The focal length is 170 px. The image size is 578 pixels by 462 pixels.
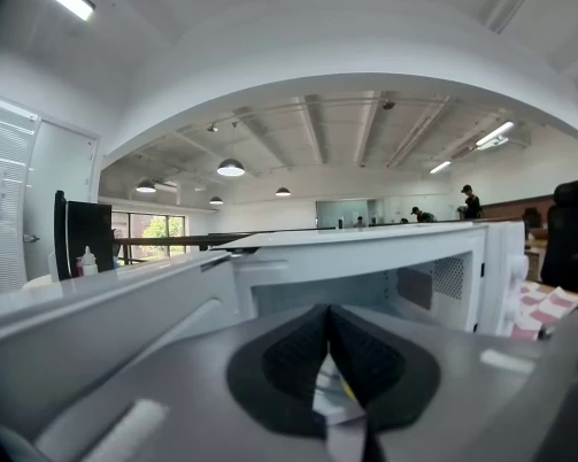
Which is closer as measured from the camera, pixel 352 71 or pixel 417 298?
pixel 417 298

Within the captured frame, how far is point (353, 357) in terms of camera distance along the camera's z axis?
80mm

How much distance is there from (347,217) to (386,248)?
4458 millimetres

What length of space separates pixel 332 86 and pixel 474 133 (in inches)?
163.98

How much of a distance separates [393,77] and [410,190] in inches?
160.63

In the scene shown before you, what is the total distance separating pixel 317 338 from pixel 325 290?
322 mm

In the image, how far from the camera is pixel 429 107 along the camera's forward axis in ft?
6.74

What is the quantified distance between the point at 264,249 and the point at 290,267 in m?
0.03

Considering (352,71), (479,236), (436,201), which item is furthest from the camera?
(436,201)

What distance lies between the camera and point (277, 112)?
2826 millimetres

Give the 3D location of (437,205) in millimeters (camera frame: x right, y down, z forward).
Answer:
(4142, -699, 3769)

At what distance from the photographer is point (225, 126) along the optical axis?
301.2 cm

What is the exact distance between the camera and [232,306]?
4.77 inches

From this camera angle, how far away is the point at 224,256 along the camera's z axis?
11.7 centimetres

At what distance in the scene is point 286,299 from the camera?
40.1 cm

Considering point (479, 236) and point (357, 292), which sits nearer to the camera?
point (479, 236)

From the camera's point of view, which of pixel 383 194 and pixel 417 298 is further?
pixel 383 194

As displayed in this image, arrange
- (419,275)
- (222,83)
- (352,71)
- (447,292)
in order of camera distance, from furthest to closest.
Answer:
(222,83), (352,71), (419,275), (447,292)

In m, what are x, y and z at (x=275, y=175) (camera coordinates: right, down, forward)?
(-0.413, -1.558, 4.772)

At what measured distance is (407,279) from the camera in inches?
11.95

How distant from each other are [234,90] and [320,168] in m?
3.69

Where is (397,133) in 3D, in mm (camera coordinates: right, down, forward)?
(2405, -2246, 3128)

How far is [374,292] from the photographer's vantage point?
0.40 meters
